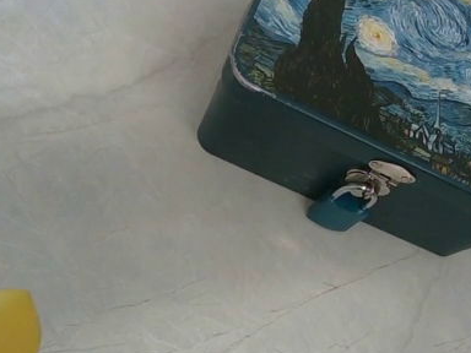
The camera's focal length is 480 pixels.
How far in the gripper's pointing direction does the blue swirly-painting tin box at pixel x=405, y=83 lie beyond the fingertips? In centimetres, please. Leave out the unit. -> 14.7
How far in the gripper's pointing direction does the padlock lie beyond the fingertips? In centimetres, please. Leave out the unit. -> 13.6
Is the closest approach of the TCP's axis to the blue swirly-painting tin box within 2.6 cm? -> nope
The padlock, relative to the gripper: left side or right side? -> right
